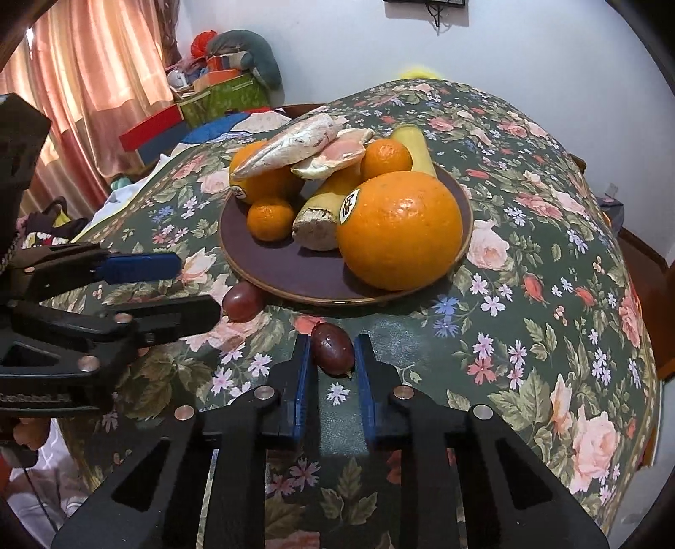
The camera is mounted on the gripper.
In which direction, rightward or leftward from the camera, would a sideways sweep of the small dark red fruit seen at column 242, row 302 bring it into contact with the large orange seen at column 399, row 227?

rightward

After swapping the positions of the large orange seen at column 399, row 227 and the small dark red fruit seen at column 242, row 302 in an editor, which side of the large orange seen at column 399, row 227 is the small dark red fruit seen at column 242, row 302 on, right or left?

right

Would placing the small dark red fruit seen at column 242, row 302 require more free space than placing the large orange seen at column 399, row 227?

no

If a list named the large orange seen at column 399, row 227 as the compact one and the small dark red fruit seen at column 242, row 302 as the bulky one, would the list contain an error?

yes

